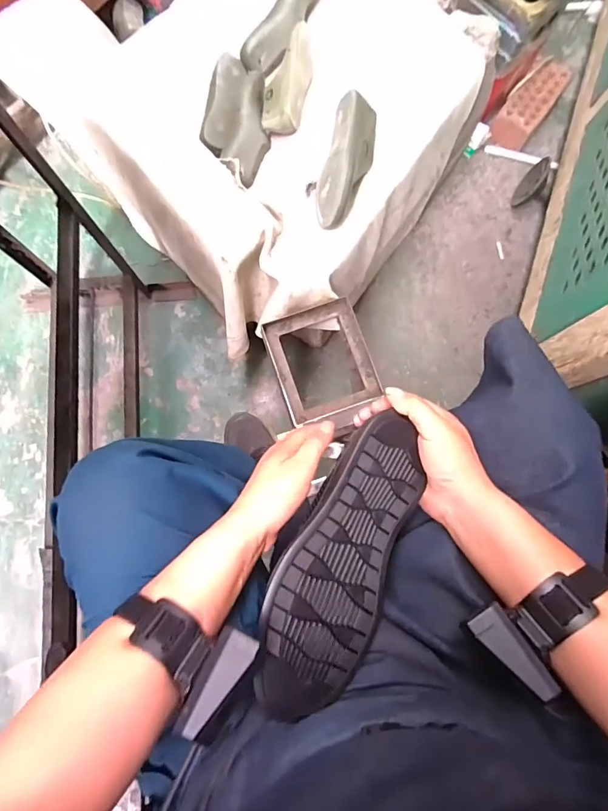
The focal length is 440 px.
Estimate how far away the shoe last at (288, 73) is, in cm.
95.2
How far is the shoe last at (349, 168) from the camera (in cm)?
83.7
